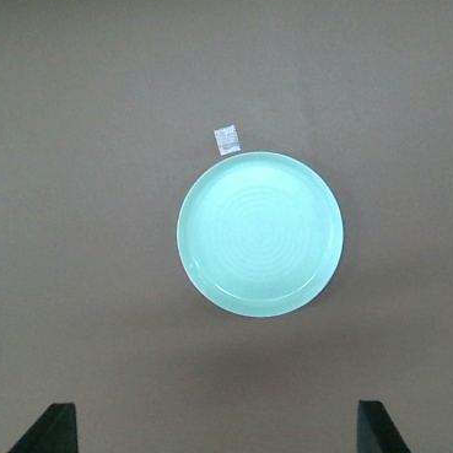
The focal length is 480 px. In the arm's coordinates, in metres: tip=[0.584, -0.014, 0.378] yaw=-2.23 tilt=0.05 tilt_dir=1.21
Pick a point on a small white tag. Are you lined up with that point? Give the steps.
Small white tag: at (226, 138)
Where the gripper would land: (255, 252)
Gap right in the picture ≈ -0.031 m
Gap up in the picture ≈ 0.129 m
Picture right, in the arm's axes = (cos(yaw), sin(yaw)) = (cos(-2.23), sin(-2.23)) = (-0.612, -0.790)
Picture up, in the arm's axes = (-sin(yaw), cos(yaw)) = (0.790, -0.612)
Move = gap right · picture right + gap up · picture up = -0.031 · (-0.612, -0.790) + 0.129 · (0.790, -0.612) = (0.121, -0.054) m
Goal = tip + move = (0.584, -0.014) + (0.121, -0.054) = (0.705, -0.068) m
Length of the move = √(0.121² + (-0.054)²) = 0.133 m
Lined up (within 0.02 m)? 0.133 ≥ 0.02, so no
